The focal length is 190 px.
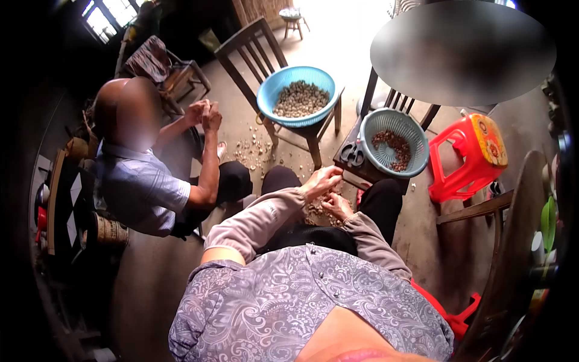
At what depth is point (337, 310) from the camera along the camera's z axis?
202 millimetres

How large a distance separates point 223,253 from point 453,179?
108.6 cm

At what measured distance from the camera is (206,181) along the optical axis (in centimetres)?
58.9

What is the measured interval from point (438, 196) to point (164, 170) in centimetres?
137.4

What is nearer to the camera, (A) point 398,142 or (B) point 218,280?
(B) point 218,280

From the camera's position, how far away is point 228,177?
64.3cm

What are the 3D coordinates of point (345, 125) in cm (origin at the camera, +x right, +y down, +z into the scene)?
(36.7, -32.8, 109.0)

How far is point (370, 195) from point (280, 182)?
29.0cm

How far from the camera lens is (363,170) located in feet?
2.167

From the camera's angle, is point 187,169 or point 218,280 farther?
point 187,169

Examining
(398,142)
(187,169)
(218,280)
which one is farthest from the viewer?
(187,169)

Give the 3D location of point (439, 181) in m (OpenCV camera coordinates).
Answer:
(0.842, 0.023, 0.774)

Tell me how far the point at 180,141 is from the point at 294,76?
0.644 m

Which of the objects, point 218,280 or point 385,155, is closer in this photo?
point 218,280

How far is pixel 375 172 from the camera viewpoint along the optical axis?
0.633 meters

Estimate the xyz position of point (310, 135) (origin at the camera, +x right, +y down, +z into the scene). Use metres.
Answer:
(0.102, -0.184, 0.788)

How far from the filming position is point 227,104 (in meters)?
1.297

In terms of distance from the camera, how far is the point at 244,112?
1.276 metres

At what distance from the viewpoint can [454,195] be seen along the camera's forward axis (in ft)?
2.362

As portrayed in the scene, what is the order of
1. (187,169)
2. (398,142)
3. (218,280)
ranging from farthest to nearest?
(187,169) → (398,142) → (218,280)

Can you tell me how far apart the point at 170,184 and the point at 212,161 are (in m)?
0.183

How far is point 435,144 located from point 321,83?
732 millimetres

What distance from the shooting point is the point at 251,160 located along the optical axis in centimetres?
113.8
